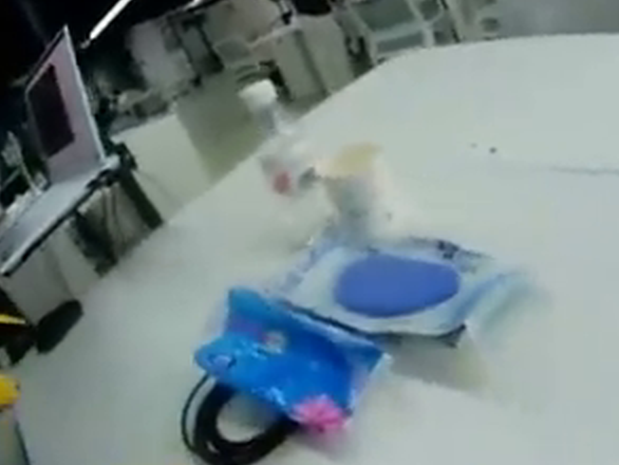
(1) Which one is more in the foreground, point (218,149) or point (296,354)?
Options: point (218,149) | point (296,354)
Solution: point (296,354)
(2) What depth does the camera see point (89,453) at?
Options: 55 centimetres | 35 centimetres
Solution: 35 centimetres
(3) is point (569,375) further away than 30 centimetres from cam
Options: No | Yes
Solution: No
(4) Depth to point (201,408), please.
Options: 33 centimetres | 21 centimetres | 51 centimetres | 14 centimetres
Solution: 33 centimetres
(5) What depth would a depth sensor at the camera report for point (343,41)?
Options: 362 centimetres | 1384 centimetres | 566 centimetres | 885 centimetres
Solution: 362 centimetres
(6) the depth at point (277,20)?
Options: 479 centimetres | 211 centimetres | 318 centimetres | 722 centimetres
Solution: 479 centimetres
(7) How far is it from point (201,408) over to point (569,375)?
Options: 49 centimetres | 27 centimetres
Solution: 27 centimetres
